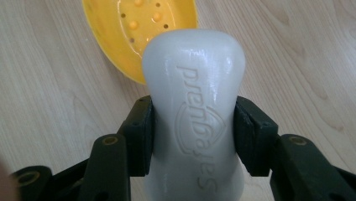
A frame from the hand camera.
[INFO] lens-to-spot at 181,143 distance: 6.8 centimeters
[INFO] the spot at 82,111 camera depth: 17.8 centimeters
[INFO] the spot at 281,122 range from camera: 17.6 centimeters
[INFO] dist the spot at 281,122 to the spot at 286,125: 0.5 centimeters
